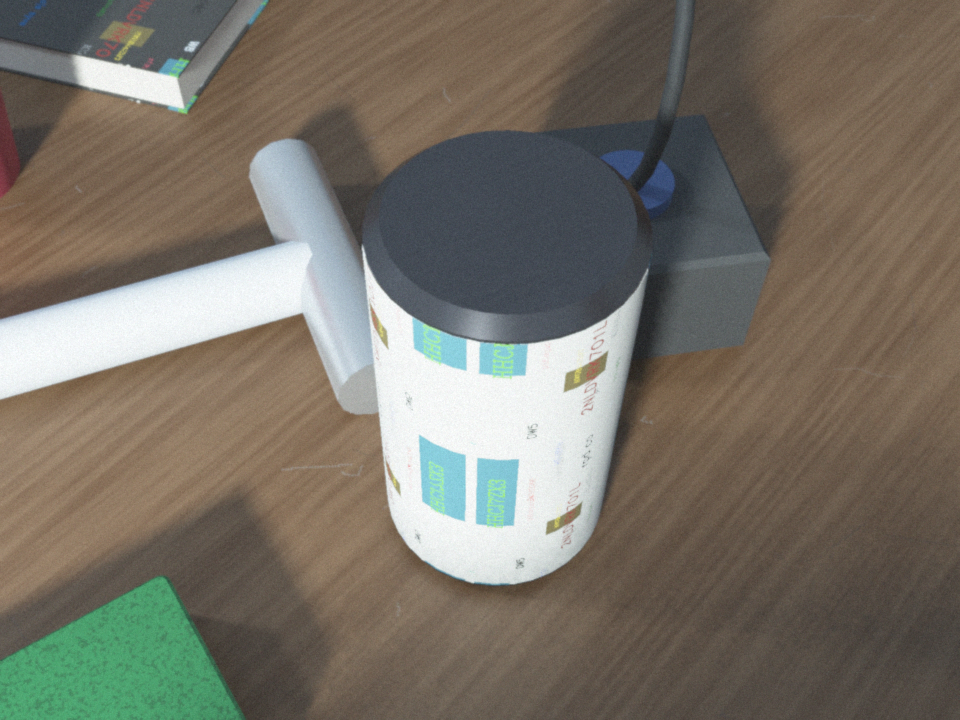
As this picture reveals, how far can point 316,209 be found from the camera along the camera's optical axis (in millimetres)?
382

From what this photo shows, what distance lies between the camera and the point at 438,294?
0.763ft

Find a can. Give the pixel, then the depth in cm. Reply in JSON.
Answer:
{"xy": [502, 346], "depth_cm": 23.1}

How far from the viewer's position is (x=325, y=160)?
43.6 cm

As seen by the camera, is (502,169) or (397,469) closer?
(502,169)

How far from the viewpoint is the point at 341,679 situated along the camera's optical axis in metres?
0.307

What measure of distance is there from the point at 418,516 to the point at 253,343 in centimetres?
10.8

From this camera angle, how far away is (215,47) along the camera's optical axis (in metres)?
0.466

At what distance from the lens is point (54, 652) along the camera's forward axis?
0.285 meters

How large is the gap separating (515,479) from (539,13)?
0.292m

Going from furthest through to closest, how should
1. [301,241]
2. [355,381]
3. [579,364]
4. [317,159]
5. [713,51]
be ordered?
[713,51]
[317,159]
[301,241]
[355,381]
[579,364]

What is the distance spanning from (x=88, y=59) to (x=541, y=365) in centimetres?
29.8

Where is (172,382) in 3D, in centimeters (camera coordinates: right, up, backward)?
(-10.3, -0.8, -36.9)

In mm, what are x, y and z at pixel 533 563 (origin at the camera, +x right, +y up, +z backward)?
(15, -58, -313)

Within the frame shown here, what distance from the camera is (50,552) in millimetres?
330

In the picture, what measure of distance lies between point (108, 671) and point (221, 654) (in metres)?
0.037

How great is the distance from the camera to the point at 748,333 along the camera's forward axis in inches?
15.16

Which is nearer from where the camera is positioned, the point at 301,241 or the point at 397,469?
the point at 397,469
